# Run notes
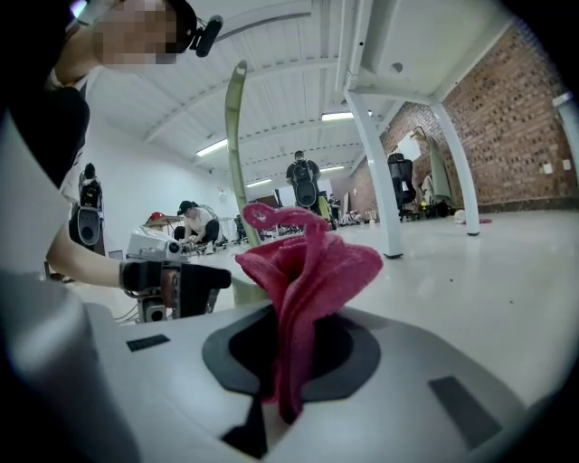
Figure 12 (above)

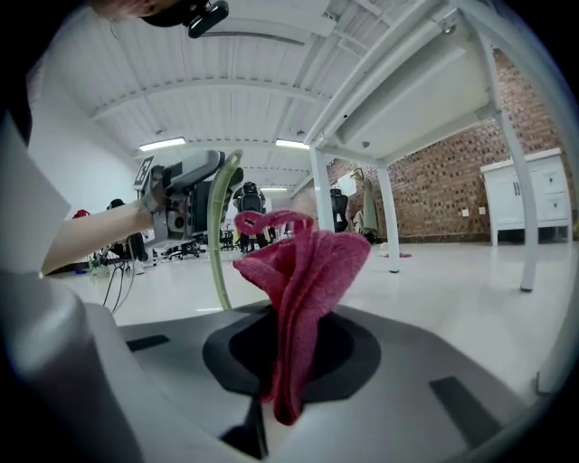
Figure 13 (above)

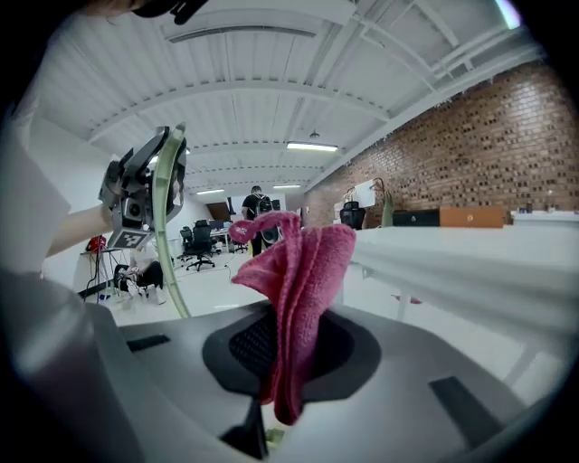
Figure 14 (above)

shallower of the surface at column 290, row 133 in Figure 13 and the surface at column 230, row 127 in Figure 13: surface at column 230, row 127 in Figure 13
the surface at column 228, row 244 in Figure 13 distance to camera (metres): 4.48
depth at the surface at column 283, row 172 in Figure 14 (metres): 5.02
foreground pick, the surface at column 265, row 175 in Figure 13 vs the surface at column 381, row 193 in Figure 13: surface at column 381, row 193 in Figure 13
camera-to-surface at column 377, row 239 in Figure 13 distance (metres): 2.49
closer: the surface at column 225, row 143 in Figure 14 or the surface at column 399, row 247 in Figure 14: surface at column 399, row 247 in Figure 14
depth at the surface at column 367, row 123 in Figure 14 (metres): 2.25
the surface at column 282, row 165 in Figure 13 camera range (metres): 4.66
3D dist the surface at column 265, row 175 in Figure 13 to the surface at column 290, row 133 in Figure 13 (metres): 2.53
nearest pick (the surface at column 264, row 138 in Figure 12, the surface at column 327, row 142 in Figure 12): surface at column 264, row 138 in Figure 12
